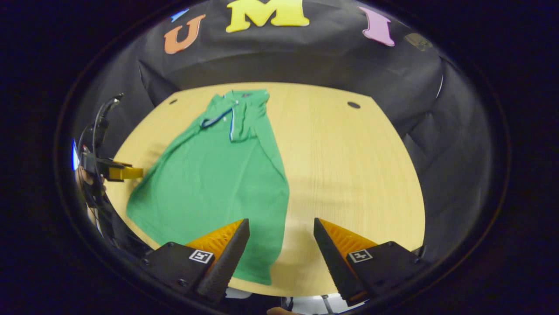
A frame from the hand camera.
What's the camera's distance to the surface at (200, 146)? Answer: Roughly 27.2 cm.
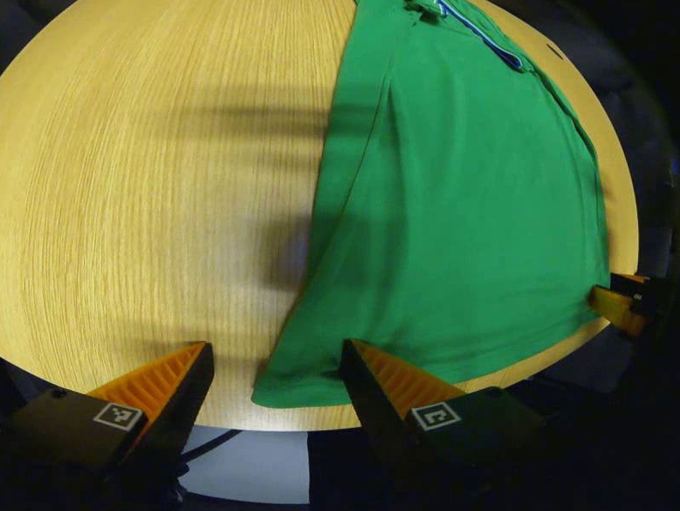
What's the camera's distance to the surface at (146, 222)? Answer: Roughly 14.0 cm.
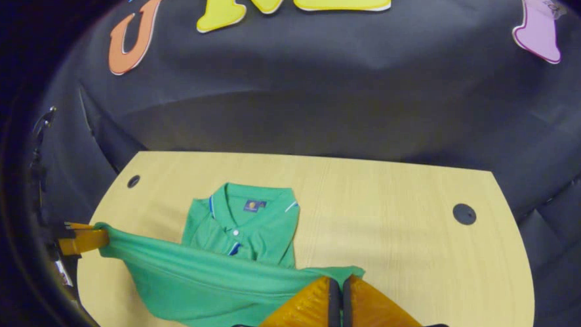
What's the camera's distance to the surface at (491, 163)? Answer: Roughly 33.4 cm.
